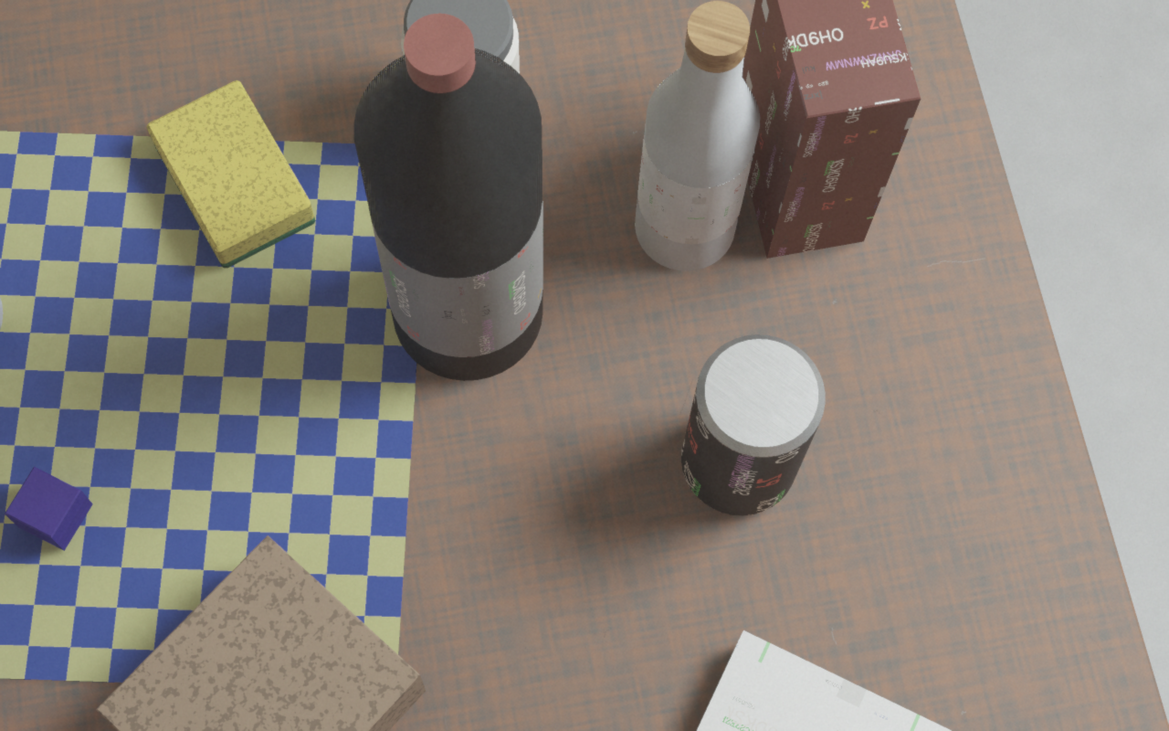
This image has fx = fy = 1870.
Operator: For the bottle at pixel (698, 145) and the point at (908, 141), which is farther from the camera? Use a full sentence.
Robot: Of the bottle at pixel (698, 145) and the point at (908, 141), the camera is farther from the point at (908, 141).
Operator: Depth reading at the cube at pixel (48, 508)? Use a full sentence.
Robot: The range from the camera to the cube at pixel (48, 508) is 101.7 centimetres.
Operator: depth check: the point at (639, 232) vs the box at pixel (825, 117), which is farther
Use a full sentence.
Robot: In this photo, of the point at (639, 232) and the box at pixel (825, 117), the more distant one is the point at (639, 232).
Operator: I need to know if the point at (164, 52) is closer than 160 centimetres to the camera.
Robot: yes
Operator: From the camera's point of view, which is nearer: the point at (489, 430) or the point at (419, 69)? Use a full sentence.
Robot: In the depth comparison of the point at (489, 430) and the point at (419, 69), the closer one is the point at (419, 69).
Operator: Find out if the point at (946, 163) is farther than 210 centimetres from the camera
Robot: no
